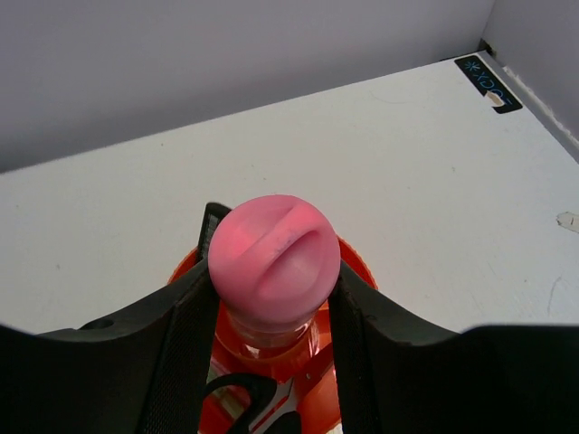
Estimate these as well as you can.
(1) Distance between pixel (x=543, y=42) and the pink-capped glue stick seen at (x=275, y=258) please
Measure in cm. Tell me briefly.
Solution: From pixel (x=543, y=42) to the pink-capped glue stick seen at (x=275, y=258) it is 50.4 cm.
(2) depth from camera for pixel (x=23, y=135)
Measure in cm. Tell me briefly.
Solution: The depth of pixel (x=23, y=135) is 44.1 cm.
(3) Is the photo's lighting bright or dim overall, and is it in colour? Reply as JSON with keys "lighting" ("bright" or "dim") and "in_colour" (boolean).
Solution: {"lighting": "dim", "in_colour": true}
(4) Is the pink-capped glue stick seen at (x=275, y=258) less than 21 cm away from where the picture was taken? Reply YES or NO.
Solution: YES
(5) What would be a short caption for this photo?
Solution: Gripper with pink-topped item above orange container
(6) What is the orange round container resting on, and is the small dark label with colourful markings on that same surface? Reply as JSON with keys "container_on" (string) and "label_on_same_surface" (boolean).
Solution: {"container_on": "white table", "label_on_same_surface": true}
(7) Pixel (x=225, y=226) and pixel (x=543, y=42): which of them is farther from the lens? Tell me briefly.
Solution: For pixel (x=225, y=226) versus pixel (x=543, y=42), the deeper object is pixel (x=543, y=42).
